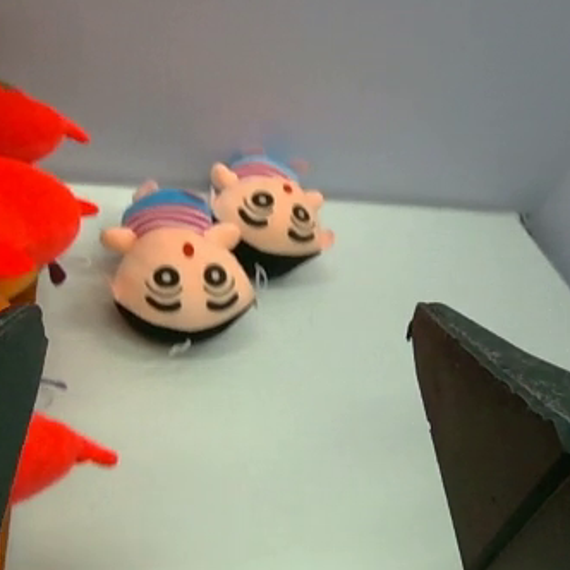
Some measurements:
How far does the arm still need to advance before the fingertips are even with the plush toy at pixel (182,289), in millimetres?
Roughly 251 millimetres
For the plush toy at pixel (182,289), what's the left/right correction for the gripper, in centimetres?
Left by 5.4 centimetres
